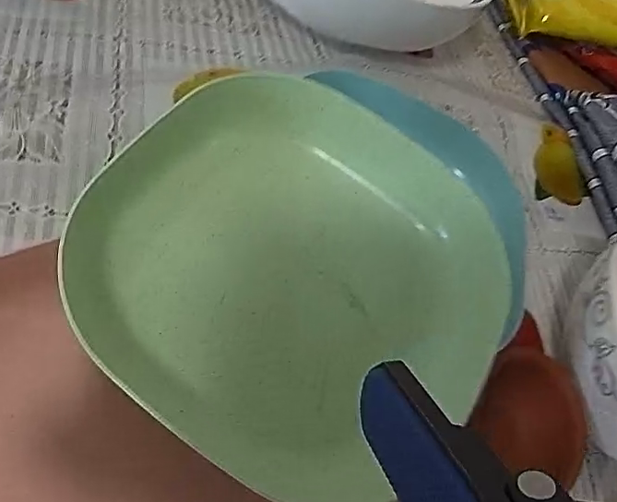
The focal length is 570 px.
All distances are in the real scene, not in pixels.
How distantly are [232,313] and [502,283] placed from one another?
9.9 cm

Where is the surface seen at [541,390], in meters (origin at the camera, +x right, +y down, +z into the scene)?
(0.111, 0.064, 0.243)

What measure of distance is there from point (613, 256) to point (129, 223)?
222 mm

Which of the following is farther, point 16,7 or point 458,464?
point 16,7

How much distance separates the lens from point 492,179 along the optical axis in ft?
0.975

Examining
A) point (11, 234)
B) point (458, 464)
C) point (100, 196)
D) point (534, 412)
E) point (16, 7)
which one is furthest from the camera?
point (16, 7)

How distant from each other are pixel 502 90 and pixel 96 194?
0.334 m

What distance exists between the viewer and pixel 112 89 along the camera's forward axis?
0.853 feet

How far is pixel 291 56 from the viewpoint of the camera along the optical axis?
325 millimetres

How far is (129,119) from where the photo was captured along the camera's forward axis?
25.4cm

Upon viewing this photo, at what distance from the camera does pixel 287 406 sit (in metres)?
0.183

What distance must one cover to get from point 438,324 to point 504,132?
0.205 metres

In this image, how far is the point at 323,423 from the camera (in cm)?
18.3

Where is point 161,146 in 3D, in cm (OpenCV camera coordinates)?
(-5.0, -3.6, 18.9)

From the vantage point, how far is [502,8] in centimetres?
45.5

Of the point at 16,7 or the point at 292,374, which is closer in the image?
the point at 292,374

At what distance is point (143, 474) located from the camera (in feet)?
0.579

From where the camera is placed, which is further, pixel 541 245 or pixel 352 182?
pixel 541 245

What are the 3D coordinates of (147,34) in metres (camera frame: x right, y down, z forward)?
(-0.086, -0.121, 0.292)

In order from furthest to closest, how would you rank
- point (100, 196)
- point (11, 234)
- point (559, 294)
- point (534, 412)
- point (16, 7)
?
point (559, 294) → point (16, 7) → point (534, 412) → point (11, 234) → point (100, 196)

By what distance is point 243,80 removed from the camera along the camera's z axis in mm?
205

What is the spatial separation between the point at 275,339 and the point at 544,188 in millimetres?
249
